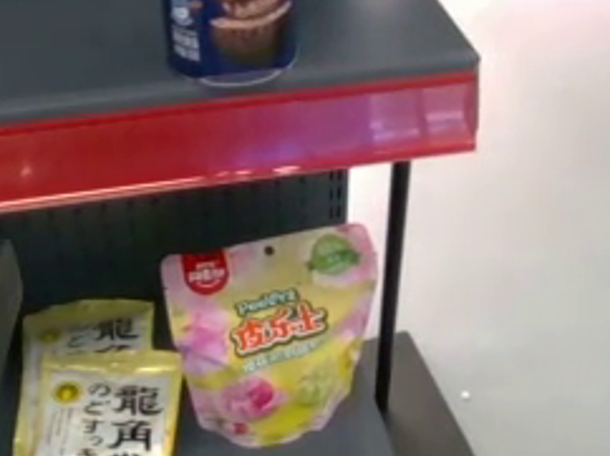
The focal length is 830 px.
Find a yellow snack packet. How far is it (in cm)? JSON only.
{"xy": [112, 391], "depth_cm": 77.1}
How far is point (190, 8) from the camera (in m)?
0.369
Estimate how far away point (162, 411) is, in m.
0.760
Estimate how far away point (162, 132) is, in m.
0.389
